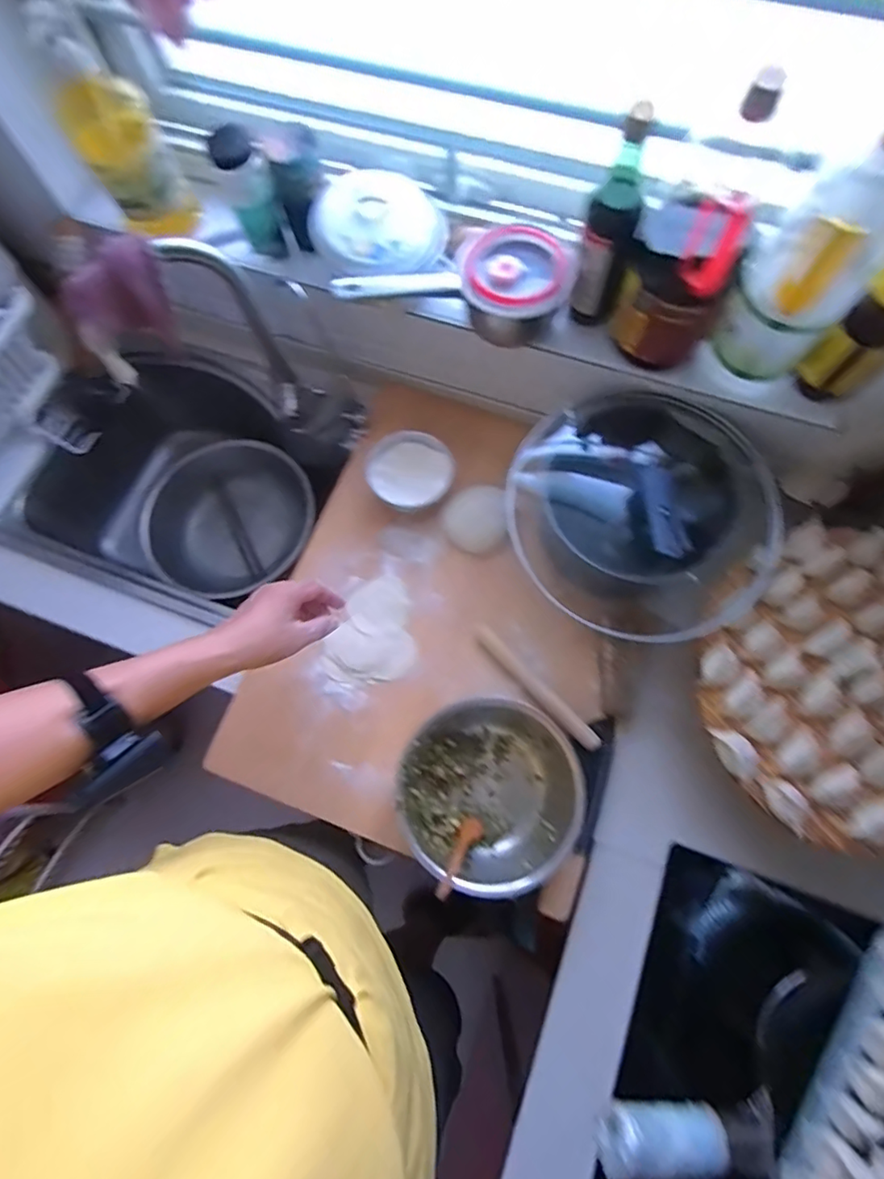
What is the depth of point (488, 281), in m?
0.67
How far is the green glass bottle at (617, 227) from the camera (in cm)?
63.4
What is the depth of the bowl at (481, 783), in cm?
68.5
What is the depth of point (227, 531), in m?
1.06
